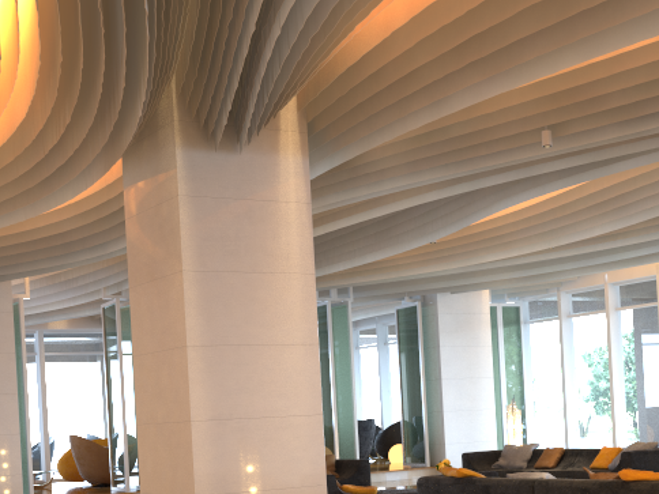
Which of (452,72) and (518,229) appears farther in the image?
(518,229)

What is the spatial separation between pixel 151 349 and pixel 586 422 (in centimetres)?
1422

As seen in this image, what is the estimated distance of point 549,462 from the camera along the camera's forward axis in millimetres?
17182

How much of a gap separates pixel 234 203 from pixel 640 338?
13.3 m

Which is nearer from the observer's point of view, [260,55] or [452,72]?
[260,55]

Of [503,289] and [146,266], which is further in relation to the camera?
[503,289]

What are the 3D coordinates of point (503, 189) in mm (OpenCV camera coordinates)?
(1960, -643, 13721)

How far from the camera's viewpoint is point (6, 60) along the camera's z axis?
10.7 meters

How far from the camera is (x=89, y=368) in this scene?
90.3 feet

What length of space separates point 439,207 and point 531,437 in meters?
10.7

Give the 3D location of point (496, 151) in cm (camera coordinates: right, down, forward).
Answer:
(156, -88, 1141)

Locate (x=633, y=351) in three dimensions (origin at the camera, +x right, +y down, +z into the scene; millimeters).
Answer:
(5661, 1917, 22097)

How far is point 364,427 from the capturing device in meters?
25.7

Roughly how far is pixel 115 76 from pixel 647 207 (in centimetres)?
759

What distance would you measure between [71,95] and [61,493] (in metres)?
12.3

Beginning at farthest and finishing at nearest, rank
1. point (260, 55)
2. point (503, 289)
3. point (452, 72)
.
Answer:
point (503, 289) > point (452, 72) > point (260, 55)

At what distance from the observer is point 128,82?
9.93 metres

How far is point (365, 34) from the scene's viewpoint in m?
9.31

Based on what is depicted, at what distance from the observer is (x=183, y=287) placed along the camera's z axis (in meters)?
10.2

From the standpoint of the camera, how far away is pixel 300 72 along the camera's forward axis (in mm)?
9170

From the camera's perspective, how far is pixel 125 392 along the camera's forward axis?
2099 centimetres

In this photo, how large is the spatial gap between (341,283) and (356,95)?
10801 millimetres

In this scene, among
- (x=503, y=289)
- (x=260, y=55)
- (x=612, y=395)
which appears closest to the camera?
(x=260, y=55)
